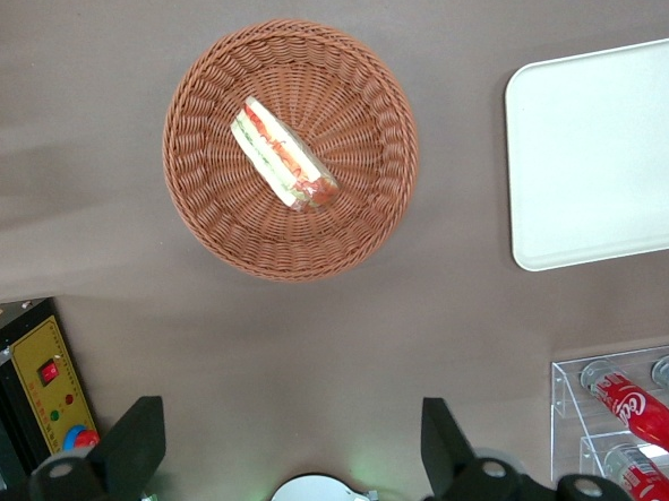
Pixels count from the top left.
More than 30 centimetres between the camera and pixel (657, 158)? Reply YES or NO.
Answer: YES
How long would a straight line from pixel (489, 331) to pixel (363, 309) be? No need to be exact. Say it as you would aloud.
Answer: nineteen centimetres
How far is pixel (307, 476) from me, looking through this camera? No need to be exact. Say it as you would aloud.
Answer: sixty-eight centimetres
